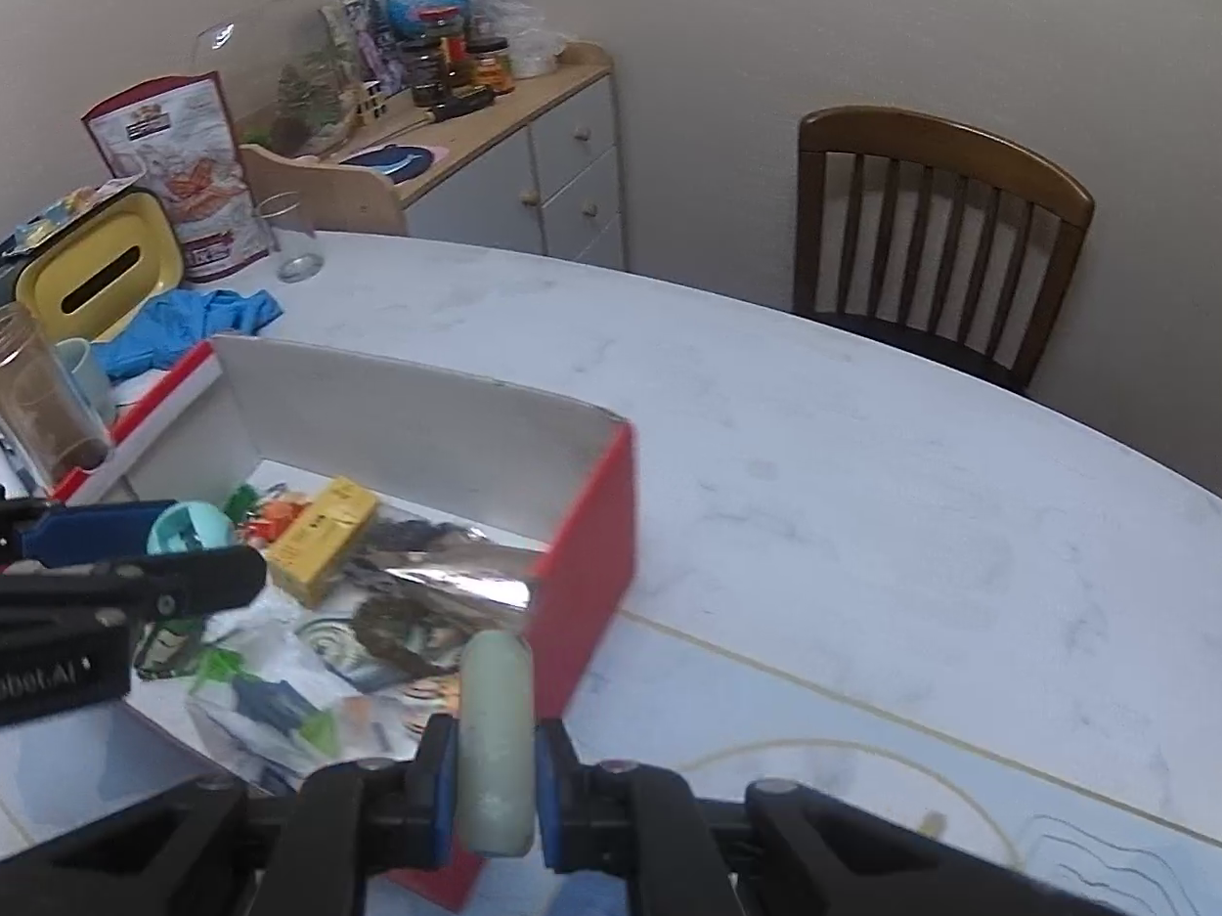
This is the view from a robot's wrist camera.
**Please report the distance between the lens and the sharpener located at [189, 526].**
about 23 cm

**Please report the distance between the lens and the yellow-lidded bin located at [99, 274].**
about 58 cm

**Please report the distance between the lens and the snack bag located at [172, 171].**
about 61 cm

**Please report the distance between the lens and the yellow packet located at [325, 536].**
about 40 cm

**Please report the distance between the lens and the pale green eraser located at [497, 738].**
about 13 cm

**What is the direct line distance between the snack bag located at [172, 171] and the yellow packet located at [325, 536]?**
about 49 cm

